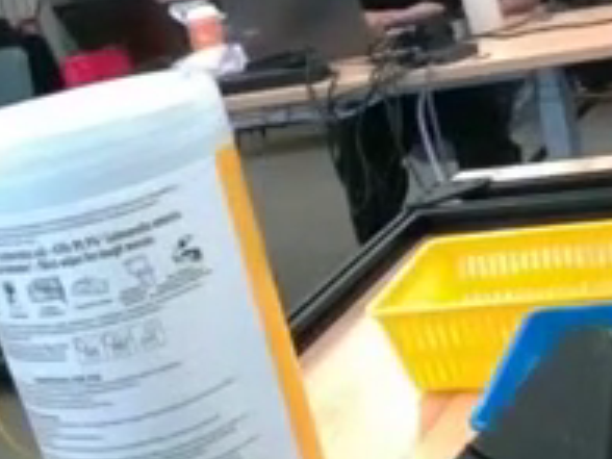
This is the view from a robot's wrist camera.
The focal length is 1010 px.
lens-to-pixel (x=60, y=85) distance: 116.2 in
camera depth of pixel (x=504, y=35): 95.5 in
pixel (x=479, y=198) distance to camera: 34.3 in
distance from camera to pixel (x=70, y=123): 14.9 in
